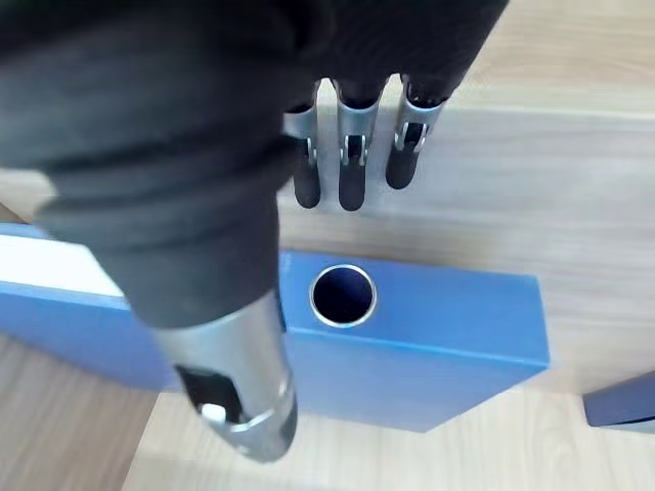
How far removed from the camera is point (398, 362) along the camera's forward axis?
0.523 ft

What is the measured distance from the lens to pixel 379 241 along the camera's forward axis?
205 mm

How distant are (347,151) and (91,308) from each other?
155 millimetres

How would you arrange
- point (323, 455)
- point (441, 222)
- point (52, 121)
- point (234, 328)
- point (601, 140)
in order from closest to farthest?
point (52, 121) → point (234, 328) → point (601, 140) → point (441, 222) → point (323, 455)

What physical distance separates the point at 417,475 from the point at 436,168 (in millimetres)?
374

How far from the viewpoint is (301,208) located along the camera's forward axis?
7.40 inches

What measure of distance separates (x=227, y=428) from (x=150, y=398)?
41.9 centimetres

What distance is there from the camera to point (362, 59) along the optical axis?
0.206 feet

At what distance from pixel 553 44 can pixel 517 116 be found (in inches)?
3.38

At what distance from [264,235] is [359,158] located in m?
0.105

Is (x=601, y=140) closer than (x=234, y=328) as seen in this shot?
No

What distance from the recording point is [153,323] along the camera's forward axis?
0.060 m

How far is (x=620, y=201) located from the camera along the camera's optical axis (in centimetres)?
14.4

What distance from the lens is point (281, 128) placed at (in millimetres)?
53

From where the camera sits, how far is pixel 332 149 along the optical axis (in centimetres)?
15.9

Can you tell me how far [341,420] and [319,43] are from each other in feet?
1.355

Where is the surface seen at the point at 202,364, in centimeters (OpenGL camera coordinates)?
(-2.3, -2.1, -6.2)

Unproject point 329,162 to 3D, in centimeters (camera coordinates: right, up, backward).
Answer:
(0.6, 5.0, -16.3)

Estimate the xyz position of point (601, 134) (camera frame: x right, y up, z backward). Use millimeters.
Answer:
(110, 48, -118)

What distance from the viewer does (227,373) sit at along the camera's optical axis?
0.064 metres

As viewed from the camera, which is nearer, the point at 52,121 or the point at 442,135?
the point at 52,121

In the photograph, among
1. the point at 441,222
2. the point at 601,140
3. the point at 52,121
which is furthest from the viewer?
the point at 441,222

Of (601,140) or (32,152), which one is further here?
(601,140)
